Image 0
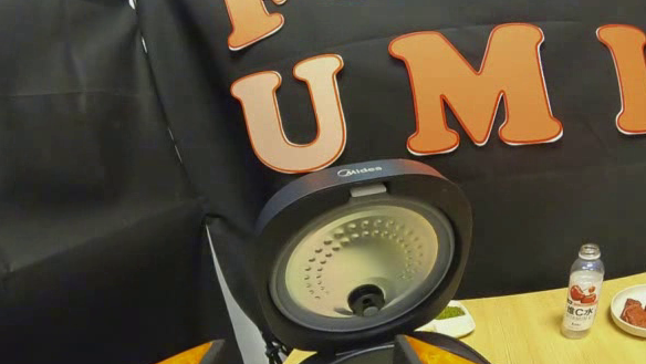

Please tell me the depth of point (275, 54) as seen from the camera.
0.857 meters.
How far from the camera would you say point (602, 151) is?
0.558 meters.
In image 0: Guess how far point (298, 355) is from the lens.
0.613 meters.
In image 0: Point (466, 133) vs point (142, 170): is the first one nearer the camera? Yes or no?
Yes.
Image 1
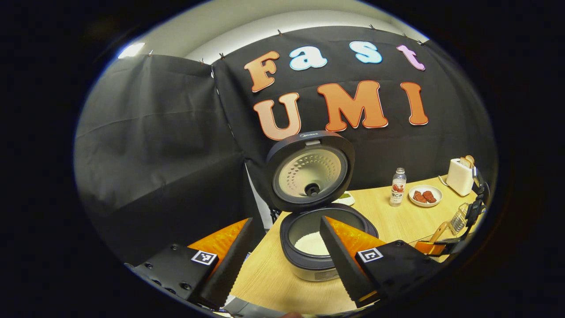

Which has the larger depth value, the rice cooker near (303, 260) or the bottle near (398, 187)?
The bottle.
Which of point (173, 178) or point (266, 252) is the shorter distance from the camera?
Point (266, 252).
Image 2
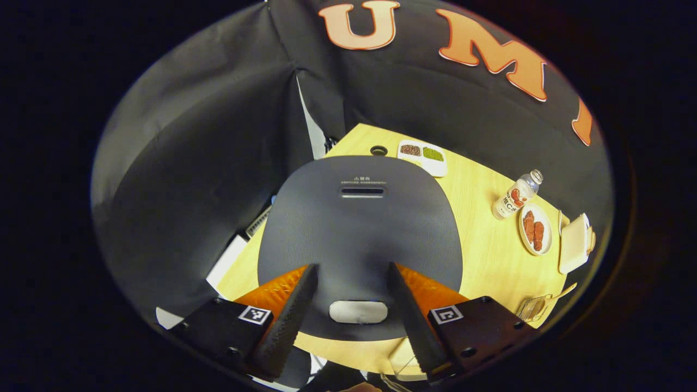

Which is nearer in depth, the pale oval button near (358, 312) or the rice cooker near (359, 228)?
The pale oval button.
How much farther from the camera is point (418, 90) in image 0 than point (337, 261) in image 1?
0.653 meters.
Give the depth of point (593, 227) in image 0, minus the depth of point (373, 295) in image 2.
0.464 meters.
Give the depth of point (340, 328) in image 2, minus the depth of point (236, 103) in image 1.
-0.830 meters.
